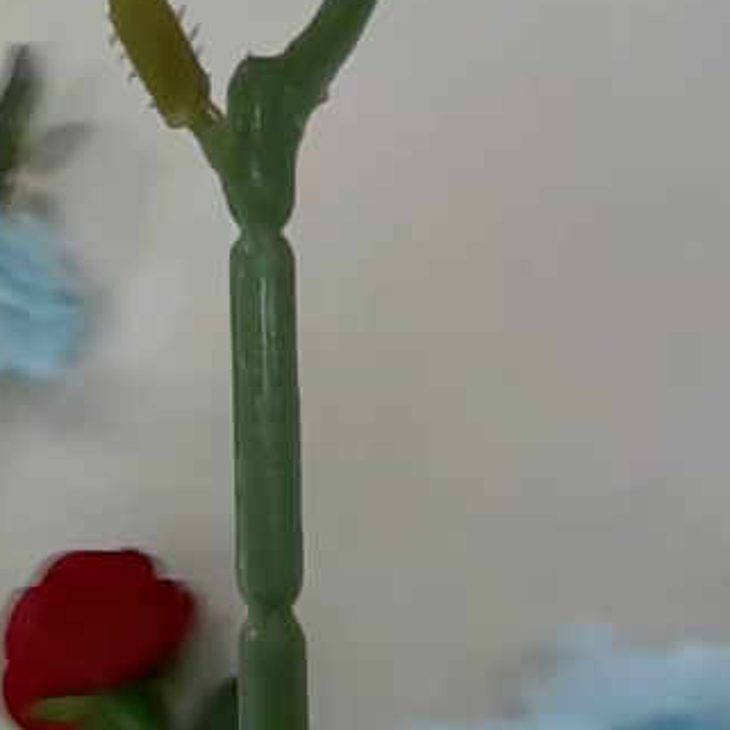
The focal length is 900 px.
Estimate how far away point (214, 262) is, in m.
0.439
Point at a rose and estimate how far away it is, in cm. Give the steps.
Position in the image: (85, 621)
Opposite edges: (9, 712), (154, 567)
Size in the image = √((154 - 9)² + (712 - 567)²) = 205 px
Real size ≈ 8.2 cm
Distance from the camera = focal length · real size / size in the image = 900 · 8.2 / 205 = 36.0 cm
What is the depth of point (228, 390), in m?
0.417
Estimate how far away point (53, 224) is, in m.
0.535
